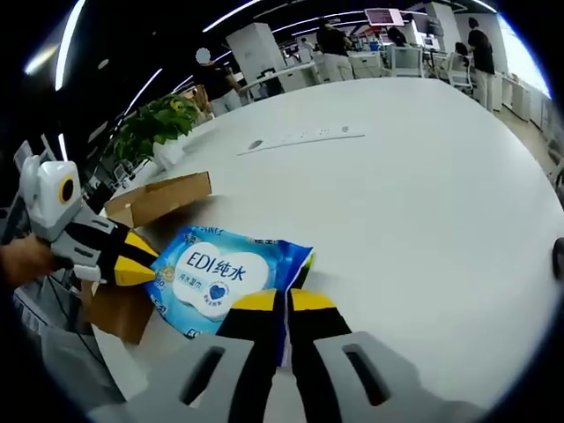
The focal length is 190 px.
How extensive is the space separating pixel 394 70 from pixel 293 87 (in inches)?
63.75

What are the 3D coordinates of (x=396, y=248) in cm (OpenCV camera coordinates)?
(10.7, 3.7, 15.0)

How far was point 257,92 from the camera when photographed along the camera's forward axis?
3.845m

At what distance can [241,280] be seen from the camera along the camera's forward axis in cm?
14.6

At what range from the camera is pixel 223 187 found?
0.341m

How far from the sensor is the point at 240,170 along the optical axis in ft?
1.181

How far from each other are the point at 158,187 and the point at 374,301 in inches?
19.12

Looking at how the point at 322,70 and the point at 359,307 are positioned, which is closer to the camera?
the point at 359,307

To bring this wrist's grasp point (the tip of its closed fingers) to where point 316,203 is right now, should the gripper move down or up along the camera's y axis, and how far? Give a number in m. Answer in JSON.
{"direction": "up", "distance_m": 0.062}

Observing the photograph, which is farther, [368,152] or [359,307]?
[368,152]

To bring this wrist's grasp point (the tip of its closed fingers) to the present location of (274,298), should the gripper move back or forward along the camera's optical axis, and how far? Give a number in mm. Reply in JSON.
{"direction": "back", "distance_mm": 32}

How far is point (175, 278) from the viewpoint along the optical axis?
0.164m

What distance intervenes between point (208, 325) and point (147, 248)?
0.119 metres

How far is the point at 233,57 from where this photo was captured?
411.6 centimetres

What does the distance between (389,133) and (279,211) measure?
0.799 feet

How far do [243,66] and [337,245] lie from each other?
5.746 m

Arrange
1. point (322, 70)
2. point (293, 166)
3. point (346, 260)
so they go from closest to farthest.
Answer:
point (346, 260) → point (293, 166) → point (322, 70)

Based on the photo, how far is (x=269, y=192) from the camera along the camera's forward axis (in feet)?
0.904

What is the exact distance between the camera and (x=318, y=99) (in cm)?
54.5

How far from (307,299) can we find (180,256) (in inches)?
6.40

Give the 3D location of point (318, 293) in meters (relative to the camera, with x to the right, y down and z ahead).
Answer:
(0.031, 0.075, 0.151)

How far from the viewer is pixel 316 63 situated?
2.098m

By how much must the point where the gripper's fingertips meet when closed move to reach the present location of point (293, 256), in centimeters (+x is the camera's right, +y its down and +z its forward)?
(-0.3, -1.7, 1.8)

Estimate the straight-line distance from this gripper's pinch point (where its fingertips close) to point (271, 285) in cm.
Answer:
2.3

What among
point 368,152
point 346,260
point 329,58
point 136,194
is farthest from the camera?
point 329,58

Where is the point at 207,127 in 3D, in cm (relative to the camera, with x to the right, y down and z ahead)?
(-41.6, -44.9, 89.7)

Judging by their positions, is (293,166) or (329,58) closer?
(293,166)
